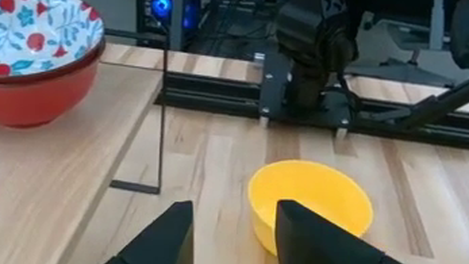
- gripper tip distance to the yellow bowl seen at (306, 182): 0.38 m
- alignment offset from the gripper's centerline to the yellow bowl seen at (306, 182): right: 0.10 m and down: 0.14 m
